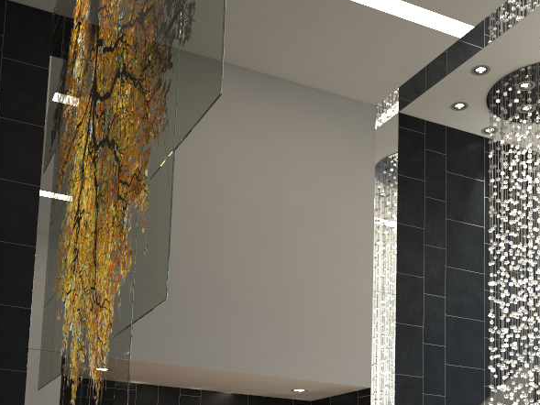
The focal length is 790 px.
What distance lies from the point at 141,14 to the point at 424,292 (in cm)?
571

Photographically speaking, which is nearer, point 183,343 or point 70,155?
point 70,155

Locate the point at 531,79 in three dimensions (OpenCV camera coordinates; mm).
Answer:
(2653, -1193, 8690)

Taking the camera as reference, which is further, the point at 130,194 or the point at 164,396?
the point at 164,396

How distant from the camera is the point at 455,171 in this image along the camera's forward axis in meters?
9.51

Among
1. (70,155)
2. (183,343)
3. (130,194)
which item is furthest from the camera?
(183,343)

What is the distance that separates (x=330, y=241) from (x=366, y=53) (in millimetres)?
1827

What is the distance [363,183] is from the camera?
8879 millimetres

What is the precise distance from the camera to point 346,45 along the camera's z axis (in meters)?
8.25

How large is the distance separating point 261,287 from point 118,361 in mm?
4641

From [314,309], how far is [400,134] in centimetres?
238

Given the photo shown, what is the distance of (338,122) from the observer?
8.98 m

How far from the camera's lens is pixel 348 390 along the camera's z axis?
8.36 metres

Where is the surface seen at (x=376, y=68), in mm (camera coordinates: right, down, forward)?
(1066, -1292, 8596)

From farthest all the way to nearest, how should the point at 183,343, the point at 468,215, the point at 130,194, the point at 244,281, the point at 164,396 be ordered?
the point at 468,215 > the point at 164,396 > the point at 244,281 > the point at 183,343 > the point at 130,194

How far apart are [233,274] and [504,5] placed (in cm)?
336

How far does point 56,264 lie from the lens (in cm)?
509

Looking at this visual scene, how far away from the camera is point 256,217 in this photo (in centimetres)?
815

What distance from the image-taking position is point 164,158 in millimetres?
3158

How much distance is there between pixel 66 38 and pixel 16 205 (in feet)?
6.05

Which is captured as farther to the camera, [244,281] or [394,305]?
[394,305]

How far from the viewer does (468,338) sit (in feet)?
29.1

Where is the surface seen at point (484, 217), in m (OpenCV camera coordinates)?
(2.49, 0.19, 9.51)
